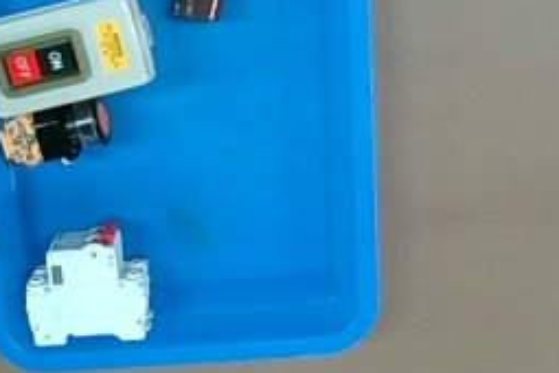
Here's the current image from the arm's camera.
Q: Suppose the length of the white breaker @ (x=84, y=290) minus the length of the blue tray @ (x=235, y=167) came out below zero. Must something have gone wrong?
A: no
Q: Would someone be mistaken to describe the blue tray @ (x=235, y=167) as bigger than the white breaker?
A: no
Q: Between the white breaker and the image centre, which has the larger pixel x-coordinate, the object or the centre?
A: the centre
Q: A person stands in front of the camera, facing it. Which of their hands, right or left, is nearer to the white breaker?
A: right
